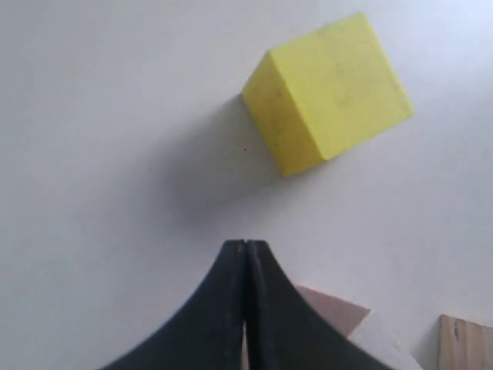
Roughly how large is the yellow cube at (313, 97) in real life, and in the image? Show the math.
Actual size: about 7.5 cm
Endpoints: (258, 126), (387, 59)
Apparent size = sqrt((387 - 258)^2 + (126 - 59)^2) = 145 px
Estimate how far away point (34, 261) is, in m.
0.190
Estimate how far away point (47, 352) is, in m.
0.188
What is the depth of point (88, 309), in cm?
19.4
